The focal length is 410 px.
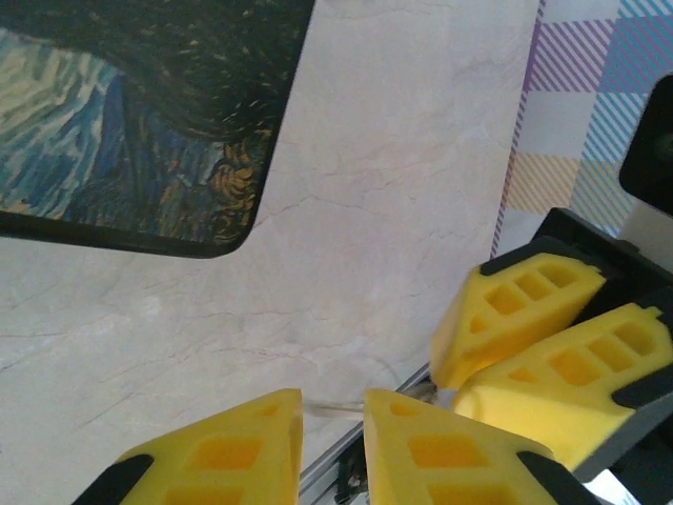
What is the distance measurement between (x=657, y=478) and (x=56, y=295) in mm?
233

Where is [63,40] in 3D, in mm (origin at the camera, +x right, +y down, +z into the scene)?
(-52, -42, 80)

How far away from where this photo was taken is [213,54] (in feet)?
0.344

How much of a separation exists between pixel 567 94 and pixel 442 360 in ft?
1.961

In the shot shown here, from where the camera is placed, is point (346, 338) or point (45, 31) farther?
point (346, 338)

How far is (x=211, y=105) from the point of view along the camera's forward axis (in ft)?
0.355

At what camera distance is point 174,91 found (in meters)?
0.099

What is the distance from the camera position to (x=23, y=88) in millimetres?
78

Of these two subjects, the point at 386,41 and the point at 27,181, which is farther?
the point at 386,41

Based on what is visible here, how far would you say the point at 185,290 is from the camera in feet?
0.721

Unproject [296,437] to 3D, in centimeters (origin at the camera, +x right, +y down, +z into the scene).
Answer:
(-0.7, 3.5, 7.9)

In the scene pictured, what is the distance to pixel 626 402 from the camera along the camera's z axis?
0.331 feet

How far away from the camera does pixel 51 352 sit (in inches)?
6.91

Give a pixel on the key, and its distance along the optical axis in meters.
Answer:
(334, 406), 0.363 meters

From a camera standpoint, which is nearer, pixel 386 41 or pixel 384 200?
pixel 386 41

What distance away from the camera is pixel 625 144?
1.779 feet

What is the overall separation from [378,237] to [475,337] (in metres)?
0.241

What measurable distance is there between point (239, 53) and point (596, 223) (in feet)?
2.045
